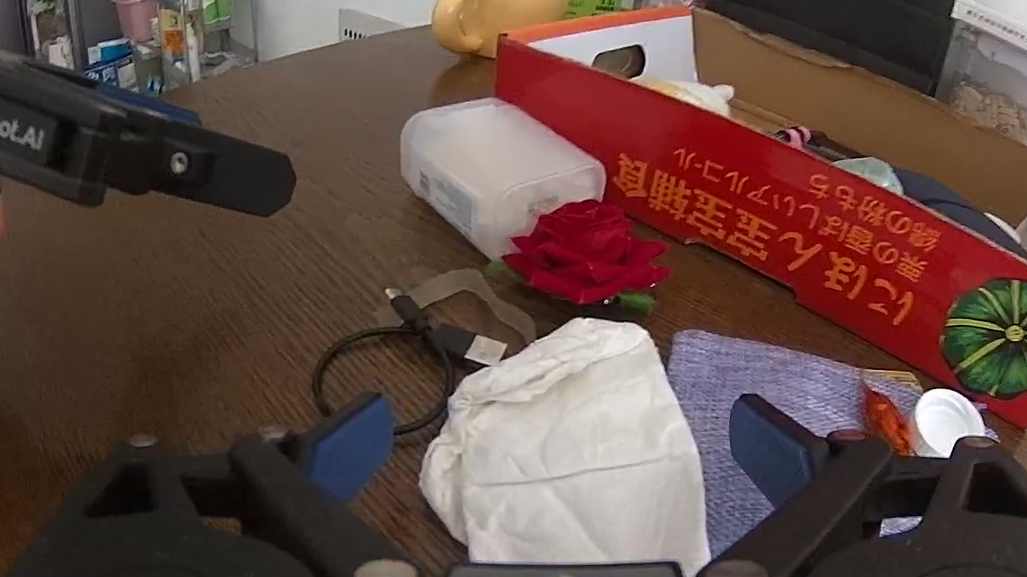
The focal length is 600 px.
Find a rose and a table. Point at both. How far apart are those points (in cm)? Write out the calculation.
Rose: at (588, 255), depth ≈ 22.4 cm
Table: at (162, 307), depth ≈ 20.7 cm
Difference across the image ≈ 17.7 cm
Depth difference = 22.4 − 20.7 = 1.7 cm
Total distance = √(difference across the image² + depth difference²) = √(17.7² + 1.7²) = 17.8 cm
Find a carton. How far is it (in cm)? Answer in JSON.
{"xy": [804, 211], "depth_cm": 23.5}
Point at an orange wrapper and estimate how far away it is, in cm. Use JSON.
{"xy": [885, 420], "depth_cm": 17.5}
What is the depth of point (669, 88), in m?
0.297
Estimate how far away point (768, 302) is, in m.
0.255
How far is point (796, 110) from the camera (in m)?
0.435
